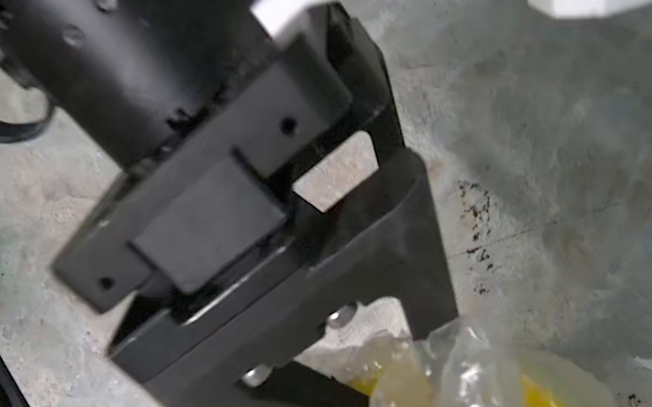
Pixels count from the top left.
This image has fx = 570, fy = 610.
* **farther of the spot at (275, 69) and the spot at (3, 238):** spot at (3, 238)
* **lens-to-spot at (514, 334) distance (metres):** 0.29
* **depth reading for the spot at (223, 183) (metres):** 0.10
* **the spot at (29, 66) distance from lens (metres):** 0.12
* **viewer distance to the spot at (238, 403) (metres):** 0.12
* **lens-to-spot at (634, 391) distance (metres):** 0.27
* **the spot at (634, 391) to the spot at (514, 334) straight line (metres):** 0.06
